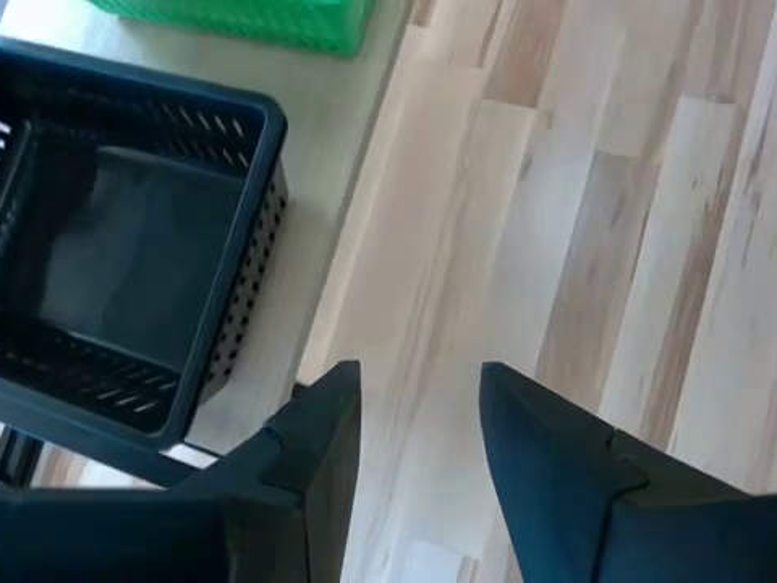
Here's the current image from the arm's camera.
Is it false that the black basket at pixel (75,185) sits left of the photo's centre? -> no
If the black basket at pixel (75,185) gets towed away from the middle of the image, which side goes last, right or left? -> right
